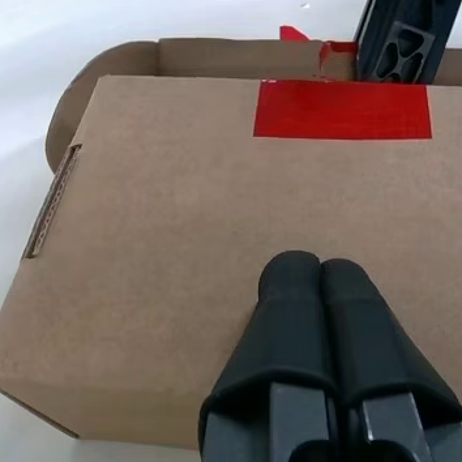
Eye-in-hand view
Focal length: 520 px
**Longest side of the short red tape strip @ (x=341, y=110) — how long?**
Based on the photo, the length of the short red tape strip @ (x=341, y=110) is estimated at 43 mm.

